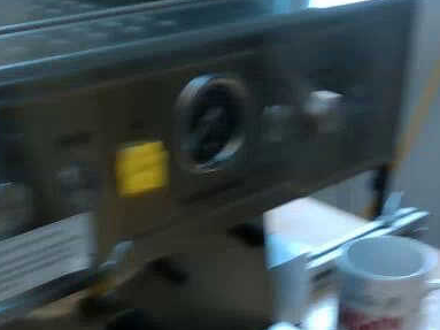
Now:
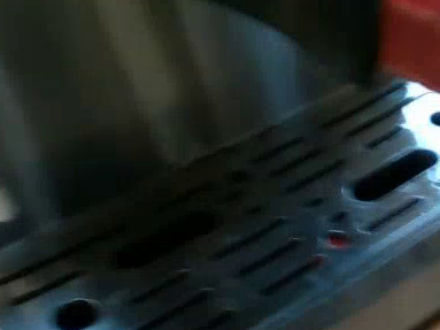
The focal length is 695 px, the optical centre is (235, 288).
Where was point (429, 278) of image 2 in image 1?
out of view
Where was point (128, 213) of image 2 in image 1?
out of view
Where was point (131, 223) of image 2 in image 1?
out of view
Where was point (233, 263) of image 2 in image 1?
out of view
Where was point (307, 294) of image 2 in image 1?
out of view
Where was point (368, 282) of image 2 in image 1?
out of view
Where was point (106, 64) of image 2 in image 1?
out of view
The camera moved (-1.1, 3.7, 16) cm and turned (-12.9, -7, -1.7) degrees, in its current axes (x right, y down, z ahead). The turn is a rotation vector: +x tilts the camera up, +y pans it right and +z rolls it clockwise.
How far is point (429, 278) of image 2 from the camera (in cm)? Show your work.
Match in image 1: out of view, so can't triangulate
Depth ≈ 30.5 cm
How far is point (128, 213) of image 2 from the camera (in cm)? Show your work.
Match in image 1: out of view, so can't triangulate
Depth ≈ 33.2 cm
